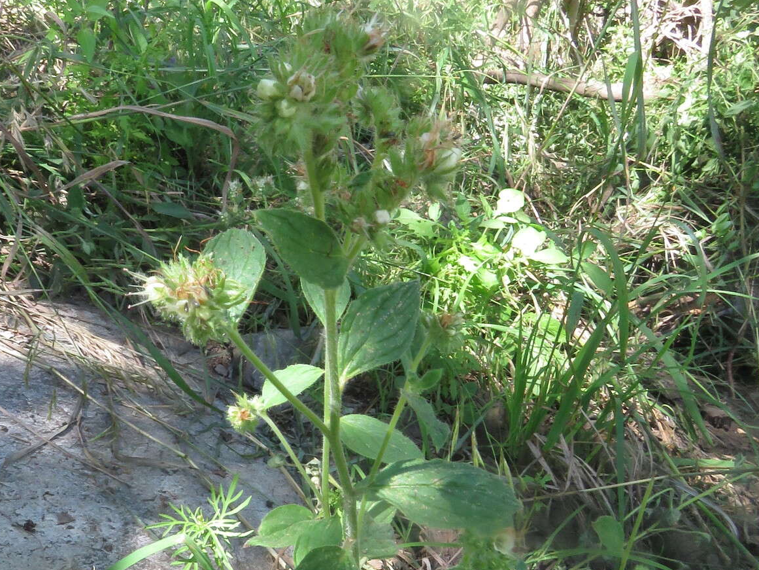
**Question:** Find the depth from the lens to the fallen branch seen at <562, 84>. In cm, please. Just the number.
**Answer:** 119.2

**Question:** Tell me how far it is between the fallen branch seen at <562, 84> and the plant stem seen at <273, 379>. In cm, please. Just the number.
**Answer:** 89.5

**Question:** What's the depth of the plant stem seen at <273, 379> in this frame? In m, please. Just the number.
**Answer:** 0.454

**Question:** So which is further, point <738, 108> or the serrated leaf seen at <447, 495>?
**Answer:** point <738, 108>

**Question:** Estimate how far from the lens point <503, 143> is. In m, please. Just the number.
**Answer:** 1.104

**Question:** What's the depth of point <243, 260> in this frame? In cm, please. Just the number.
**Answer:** 48.9

